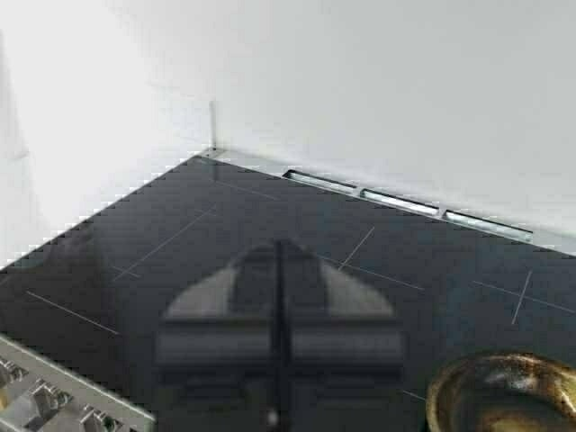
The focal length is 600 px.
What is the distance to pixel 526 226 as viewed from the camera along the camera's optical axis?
939 millimetres

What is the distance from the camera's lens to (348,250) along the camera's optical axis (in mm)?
858

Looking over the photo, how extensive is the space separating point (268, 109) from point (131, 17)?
29.1 centimetres

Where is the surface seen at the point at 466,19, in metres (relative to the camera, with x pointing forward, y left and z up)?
(0.831, -0.244, 0.299)

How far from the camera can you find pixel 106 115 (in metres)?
1.18

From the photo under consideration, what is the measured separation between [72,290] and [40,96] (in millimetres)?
635

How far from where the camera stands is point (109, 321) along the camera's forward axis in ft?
2.33

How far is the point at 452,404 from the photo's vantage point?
0.62m

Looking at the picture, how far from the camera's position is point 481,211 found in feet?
3.15

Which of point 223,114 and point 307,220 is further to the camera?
point 223,114

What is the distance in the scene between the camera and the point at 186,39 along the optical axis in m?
1.03

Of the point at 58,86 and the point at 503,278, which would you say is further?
the point at 58,86

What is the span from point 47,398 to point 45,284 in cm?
13.9

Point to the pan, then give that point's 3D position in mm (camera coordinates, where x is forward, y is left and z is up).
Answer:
[504, 395], at (647, -231, -172)

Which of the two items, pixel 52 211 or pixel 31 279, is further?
pixel 52 211

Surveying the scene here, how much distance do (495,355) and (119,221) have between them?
1.809 ft

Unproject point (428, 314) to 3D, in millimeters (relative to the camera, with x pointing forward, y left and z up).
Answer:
(748, -173, -98)

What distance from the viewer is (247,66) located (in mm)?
1004
